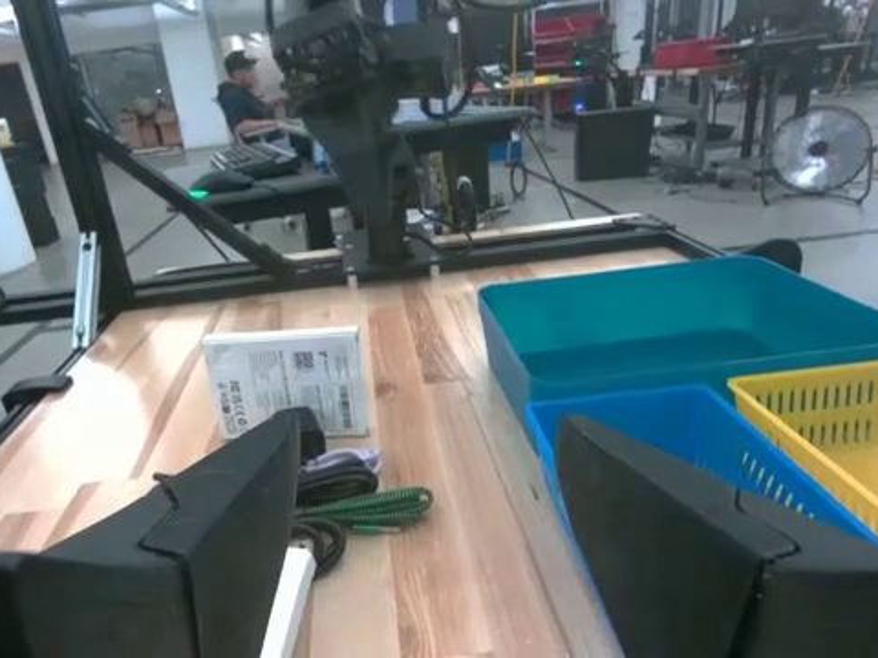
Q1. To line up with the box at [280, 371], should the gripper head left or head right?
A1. left

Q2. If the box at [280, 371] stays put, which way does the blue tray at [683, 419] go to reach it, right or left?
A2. left

